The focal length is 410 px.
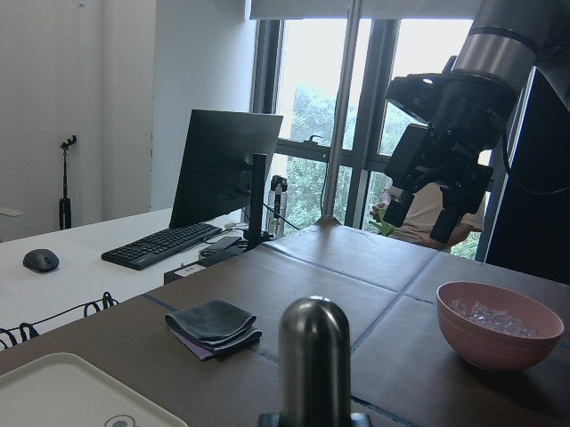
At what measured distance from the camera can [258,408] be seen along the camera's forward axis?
1.786 feet

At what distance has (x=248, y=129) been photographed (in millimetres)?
1245

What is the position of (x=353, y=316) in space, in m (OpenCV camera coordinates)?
(0.133, 0.198, 0.816)

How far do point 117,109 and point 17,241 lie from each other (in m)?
1.36

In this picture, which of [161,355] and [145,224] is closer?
[161,355]

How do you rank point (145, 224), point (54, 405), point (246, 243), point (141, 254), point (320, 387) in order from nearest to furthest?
point (320, 387), point (54, 405), point (141, 254), point (246, 243), point (145, 224)

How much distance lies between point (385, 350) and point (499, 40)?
50.5cm

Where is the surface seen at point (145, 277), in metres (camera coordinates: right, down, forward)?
(-0.375, 0.167, 1.111)

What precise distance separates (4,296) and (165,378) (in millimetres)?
592

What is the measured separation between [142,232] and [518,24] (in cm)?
129.1

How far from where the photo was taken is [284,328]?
13.6cm

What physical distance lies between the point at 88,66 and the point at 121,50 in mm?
231

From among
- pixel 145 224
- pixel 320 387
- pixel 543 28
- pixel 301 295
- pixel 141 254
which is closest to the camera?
pixel 320 387

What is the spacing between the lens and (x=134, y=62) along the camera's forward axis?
2.29 m

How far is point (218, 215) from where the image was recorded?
1251 millimetres

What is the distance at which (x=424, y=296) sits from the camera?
940 mm

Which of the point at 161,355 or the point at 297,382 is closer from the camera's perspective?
the point at 297,382

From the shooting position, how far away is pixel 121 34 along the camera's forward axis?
7.484 feet

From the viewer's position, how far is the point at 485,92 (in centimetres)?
42.0

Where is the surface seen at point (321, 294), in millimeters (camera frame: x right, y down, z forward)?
(77, 171, 894)

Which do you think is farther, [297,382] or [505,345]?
[505,345]

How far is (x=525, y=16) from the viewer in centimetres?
41.4

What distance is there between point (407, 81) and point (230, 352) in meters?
0.47
